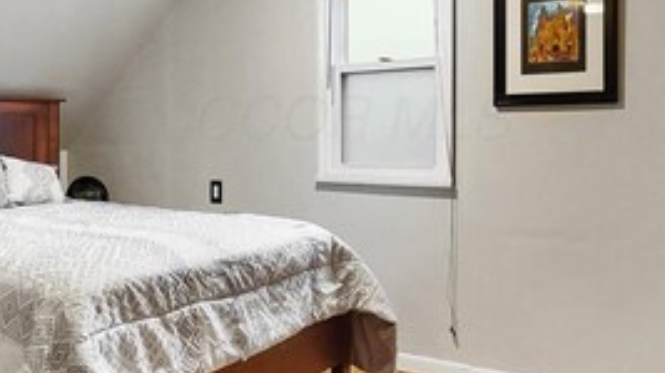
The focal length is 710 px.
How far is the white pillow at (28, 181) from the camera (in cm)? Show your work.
Edges: (5, 181), (61, 181)
Real size ≈ 28.5 cm
Size in pixels = 61 − 5 = 56 px
Distance from the camera = focal length × real size ÷ size in pixels = 710 × 28.5 ÷ 56 = 361.3 cm
